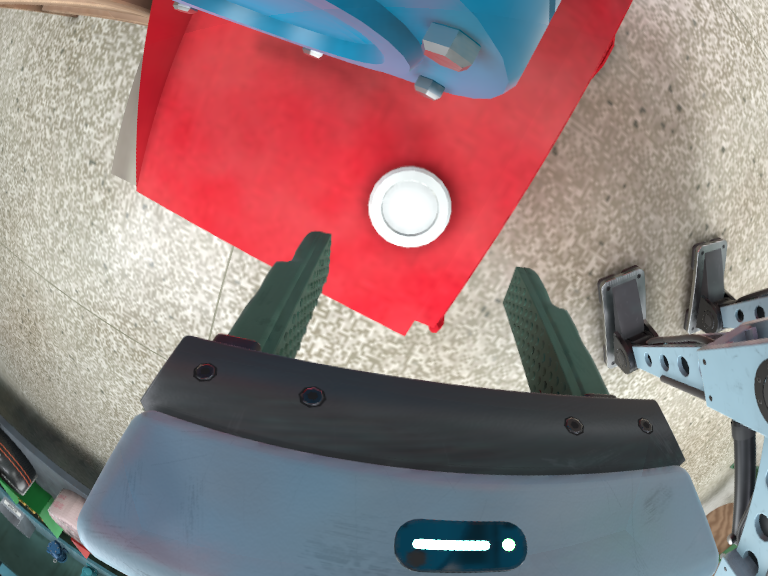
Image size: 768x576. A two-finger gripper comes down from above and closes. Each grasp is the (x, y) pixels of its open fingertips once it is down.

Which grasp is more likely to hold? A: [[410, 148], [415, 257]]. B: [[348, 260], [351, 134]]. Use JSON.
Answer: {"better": "A", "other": "misses"}

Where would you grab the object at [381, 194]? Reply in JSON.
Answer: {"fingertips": [[352, 209], [467, 201]]}

